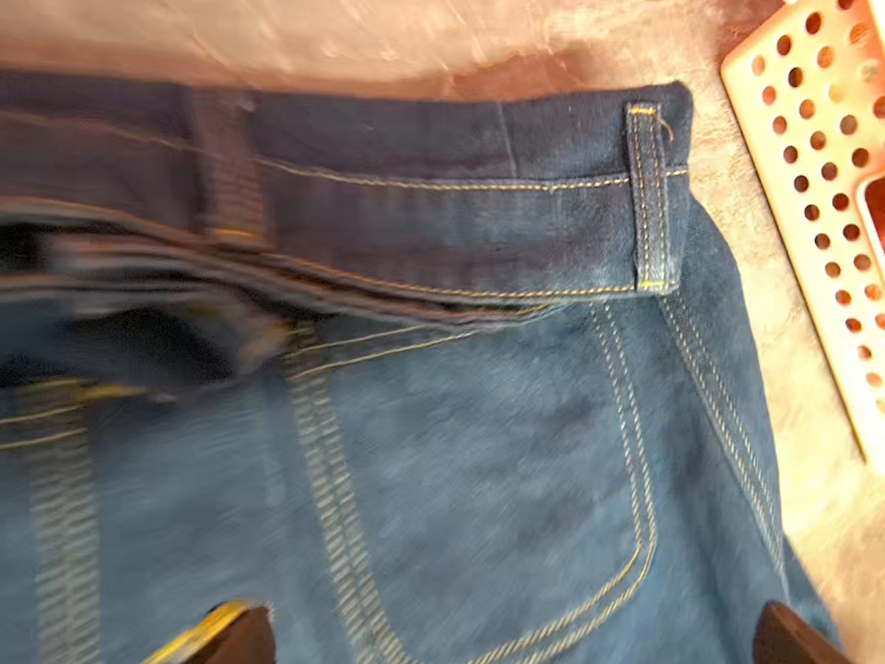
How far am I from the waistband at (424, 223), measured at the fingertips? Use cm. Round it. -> 12 centimeters.
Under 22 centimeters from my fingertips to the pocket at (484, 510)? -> Yep
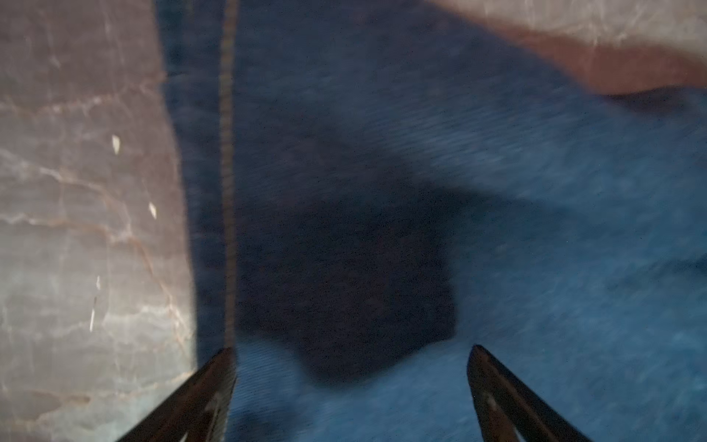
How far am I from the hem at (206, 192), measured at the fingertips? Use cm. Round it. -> 9 centimeters.
